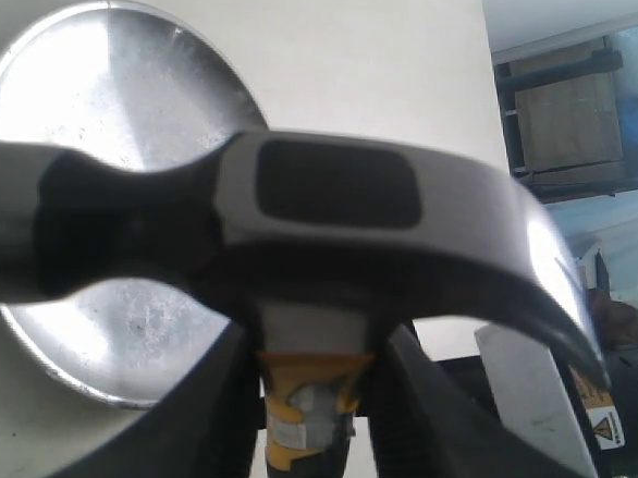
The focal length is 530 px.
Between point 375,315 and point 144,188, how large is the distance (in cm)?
3.2

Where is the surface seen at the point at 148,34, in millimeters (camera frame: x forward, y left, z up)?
(273, 88, 106)

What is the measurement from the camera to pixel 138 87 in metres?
0.276

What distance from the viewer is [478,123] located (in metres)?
0.833

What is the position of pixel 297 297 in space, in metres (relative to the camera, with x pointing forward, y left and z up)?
(0.062, 0.002, -0.007)

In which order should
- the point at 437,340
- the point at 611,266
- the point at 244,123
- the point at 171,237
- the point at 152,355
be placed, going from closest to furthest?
1. the point at 171,237
2. the point at 152,355
3. the point at 244,123
4. the point at 437,340
5. the point at 611,266

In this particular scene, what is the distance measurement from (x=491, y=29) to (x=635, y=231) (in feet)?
3.710

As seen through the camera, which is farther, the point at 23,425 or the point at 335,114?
the point at 335,114

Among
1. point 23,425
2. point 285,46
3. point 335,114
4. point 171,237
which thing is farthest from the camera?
point 335,114

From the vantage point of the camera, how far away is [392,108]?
56.5 cm

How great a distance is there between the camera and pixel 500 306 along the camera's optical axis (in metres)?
0.064

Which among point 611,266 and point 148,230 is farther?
point 611,266

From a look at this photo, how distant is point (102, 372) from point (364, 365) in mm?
182

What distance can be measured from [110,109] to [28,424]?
0.477 feet

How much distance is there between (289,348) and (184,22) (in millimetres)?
254

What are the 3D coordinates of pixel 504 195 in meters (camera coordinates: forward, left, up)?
(0.066, -0.023, 0.005)

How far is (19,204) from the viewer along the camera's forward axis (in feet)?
0.197

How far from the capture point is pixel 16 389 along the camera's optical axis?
0.723ft

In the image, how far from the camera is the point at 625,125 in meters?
2.945

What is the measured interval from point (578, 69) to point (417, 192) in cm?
239.8

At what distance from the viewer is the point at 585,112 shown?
3.069 m

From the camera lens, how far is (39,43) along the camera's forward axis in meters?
0.221
